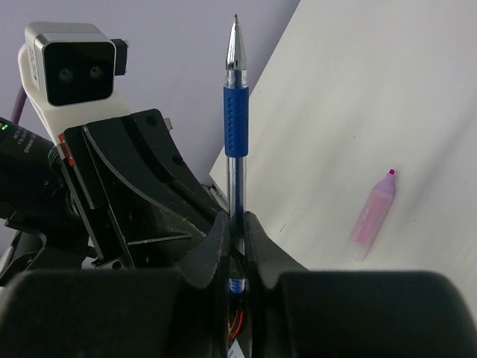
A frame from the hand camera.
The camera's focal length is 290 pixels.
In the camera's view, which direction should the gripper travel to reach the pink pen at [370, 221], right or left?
right
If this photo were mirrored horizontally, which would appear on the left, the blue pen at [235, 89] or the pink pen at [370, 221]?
the pink pen
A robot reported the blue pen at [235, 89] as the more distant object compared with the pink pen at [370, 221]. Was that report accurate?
no
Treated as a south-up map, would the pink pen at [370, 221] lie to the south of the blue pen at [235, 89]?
no
